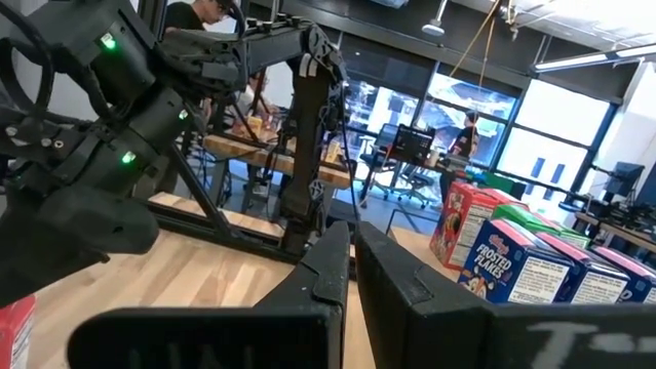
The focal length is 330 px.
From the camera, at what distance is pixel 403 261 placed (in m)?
0.08

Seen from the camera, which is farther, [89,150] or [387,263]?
[89,150]

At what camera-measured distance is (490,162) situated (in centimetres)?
458.2

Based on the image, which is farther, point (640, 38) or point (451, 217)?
point (640, 38)

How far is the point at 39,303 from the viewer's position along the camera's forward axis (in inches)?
15.95

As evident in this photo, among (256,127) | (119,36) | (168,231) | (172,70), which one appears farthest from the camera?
(256,127)

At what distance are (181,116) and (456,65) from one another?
4.68 m

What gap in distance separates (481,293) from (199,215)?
599 mm

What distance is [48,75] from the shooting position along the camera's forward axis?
220 millimetres

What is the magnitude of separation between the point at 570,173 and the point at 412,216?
7.894ft

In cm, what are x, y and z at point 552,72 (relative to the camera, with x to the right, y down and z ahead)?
(290.5, -145.2, 426.7)

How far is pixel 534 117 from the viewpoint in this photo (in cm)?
442.5

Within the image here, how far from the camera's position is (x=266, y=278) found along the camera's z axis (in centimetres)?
61.1

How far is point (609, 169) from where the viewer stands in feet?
13.53

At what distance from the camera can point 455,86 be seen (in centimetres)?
440.6

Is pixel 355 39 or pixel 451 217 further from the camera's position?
pixel 355 39

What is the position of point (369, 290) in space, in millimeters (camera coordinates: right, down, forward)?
(11, 27, 87)

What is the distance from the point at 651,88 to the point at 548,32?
131.9cm

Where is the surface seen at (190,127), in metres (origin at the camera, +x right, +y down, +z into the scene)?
(-0.132, -0.055, 0.317)

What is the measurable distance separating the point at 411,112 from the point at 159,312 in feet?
15.49

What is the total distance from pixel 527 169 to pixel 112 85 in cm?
519.9

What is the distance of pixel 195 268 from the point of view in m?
0.57

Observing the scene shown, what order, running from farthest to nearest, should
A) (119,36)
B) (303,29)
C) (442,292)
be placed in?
(303,29), (119,36), (442,292)
